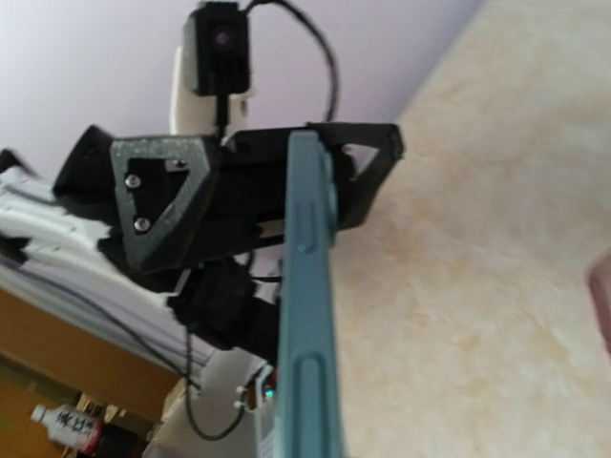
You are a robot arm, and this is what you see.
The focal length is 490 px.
Say which is more distant from the camera: pixel (x=484, y=409) or pixel (x=30, y=27).
(A) pixel (x=484, y=409) (B) pixel (x=30, y=27)
-> (B) pixel (x=30, y=27)
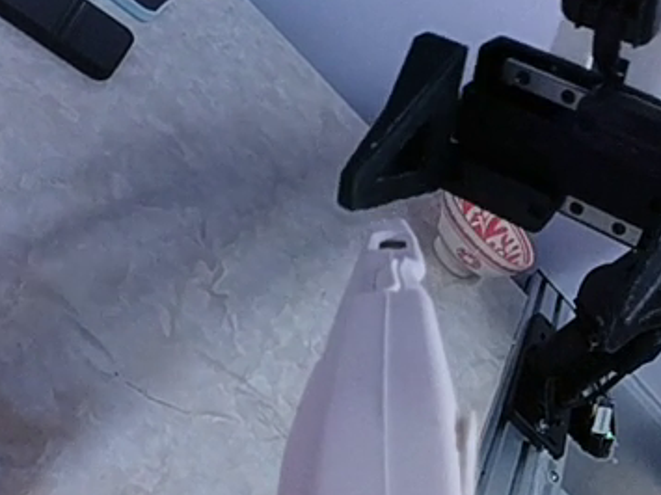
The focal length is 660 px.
Say which is more distant from the camera: pixel (x=496, y=200) or pixel (x=187, y=47).
(A) pixel (x=187, y=47) (B) pixel (x=496, y=200)
-> (A) pixel (x=187, y=47)
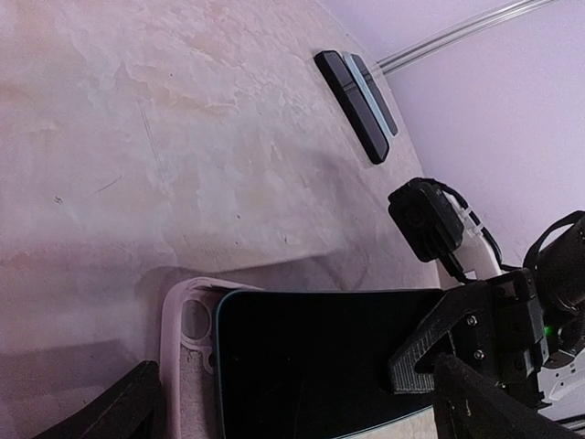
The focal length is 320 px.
Say which is more distant from the camera: pixel (x=59, y=305) or pixel (x=333, y=139).
(A) pixel (x=59, y=305) (B) pixel (x=333, y=139)
-> (B) pixel (x=333, y=139)
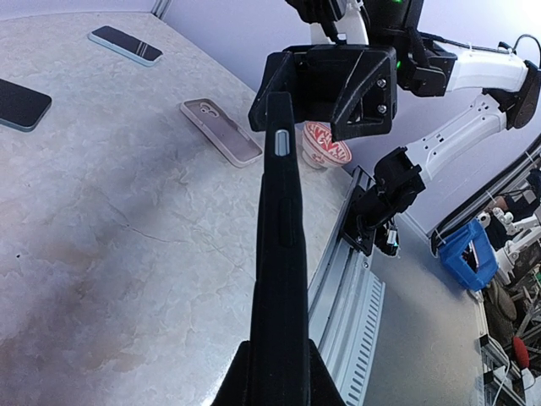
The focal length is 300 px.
Say which is more distant from the camera: pixel (x=154, y=216) or pixel (x=251, y=24).
(A) pixel (x=154, y=216) (B) pixel (x=251, y=24)
-> (B) pixel (x=251, y=24)
